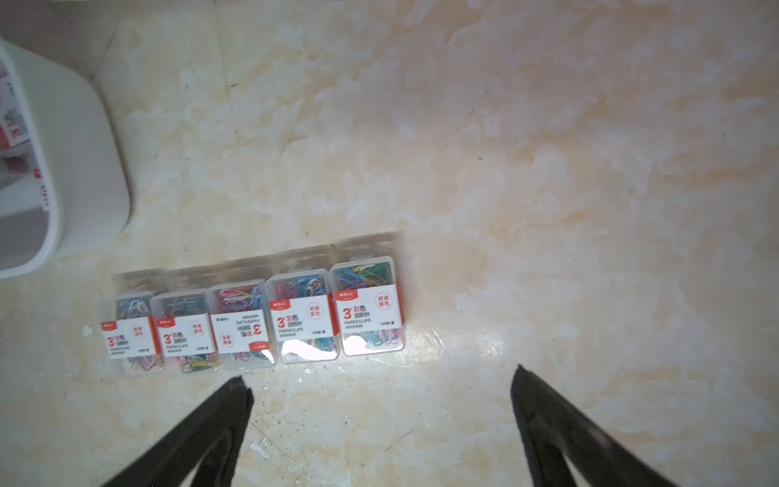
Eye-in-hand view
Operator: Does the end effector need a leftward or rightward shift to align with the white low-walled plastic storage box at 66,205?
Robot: Left
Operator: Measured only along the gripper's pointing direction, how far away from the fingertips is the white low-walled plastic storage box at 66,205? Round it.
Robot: 11 cm
